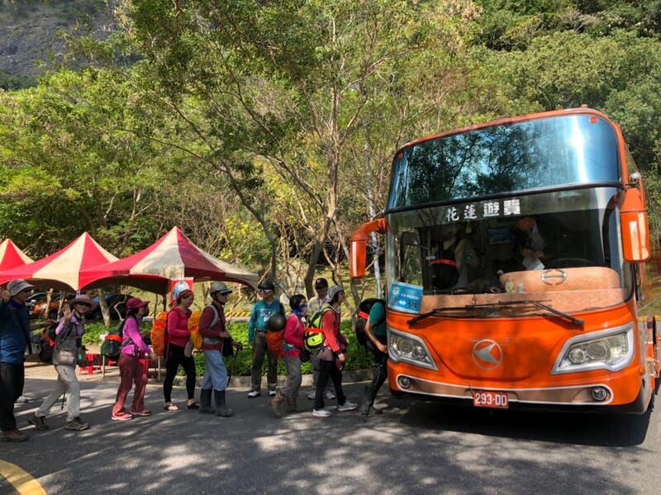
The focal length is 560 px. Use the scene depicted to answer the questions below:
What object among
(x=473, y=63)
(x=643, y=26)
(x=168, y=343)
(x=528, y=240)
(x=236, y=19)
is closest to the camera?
(x=528, y=240)

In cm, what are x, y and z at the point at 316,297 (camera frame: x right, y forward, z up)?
(-23, 930, -84)

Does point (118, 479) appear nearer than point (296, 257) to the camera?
Yes

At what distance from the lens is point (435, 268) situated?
601 cm

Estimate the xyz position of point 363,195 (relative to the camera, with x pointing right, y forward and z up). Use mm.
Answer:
(1038, 17812, 1656)

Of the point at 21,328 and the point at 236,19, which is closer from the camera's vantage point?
the point at 21,328

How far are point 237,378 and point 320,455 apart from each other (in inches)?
199

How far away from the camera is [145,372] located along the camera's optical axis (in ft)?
24.2

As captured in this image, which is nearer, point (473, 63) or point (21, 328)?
point (21, 328)

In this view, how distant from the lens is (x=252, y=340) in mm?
8898

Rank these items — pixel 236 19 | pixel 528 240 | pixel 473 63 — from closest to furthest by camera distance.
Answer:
pixel 528 240
pixel 236 19
pixel 473 63

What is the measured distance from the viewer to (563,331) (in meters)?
4.95

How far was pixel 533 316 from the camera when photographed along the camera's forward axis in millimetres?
5074

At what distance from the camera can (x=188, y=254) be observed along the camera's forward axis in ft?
39.8

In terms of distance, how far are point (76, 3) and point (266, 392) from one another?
177ft

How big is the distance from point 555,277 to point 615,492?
1.87 meters

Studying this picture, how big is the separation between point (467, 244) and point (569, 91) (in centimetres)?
2700

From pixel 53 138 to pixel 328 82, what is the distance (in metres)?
11.1

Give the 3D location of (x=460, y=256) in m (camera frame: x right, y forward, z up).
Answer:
(1.36, 5.86, -0.10)

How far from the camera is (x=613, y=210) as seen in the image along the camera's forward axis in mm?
5129

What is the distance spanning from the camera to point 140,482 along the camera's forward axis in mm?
4602

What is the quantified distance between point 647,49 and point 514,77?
303 inches

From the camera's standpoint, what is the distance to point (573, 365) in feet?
16.2
